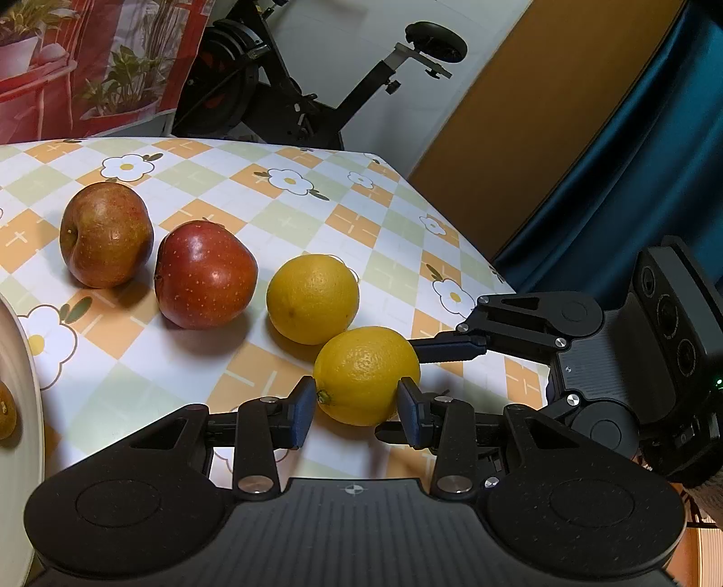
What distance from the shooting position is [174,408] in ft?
0.493

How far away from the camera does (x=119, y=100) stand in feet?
2.189

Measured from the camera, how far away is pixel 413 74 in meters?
1.069

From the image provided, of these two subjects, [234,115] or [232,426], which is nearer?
[232,426]

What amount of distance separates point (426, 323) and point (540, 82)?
70.1 cm

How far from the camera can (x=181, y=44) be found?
72.2 centimetres

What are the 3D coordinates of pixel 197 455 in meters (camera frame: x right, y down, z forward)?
(-0.040, 0.038, 0.072)

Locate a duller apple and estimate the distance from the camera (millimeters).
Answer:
[105,235], 140 millimeters

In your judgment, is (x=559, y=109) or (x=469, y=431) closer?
(x=469, y=431)

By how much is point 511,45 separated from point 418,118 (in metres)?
0.670

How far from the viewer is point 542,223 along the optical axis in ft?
2.451

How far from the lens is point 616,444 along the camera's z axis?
11.9 cm

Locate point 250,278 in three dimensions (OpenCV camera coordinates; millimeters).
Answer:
(-57, -14, 176)

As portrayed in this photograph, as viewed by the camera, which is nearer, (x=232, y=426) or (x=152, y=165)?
(x=232, y=426)

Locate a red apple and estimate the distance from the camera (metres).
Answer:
[206,273], 0.153 metres

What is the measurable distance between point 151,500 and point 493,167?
0.862 metres

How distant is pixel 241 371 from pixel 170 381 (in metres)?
0.043

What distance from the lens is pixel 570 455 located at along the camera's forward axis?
6.0 centimetres

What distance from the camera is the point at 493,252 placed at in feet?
2.817
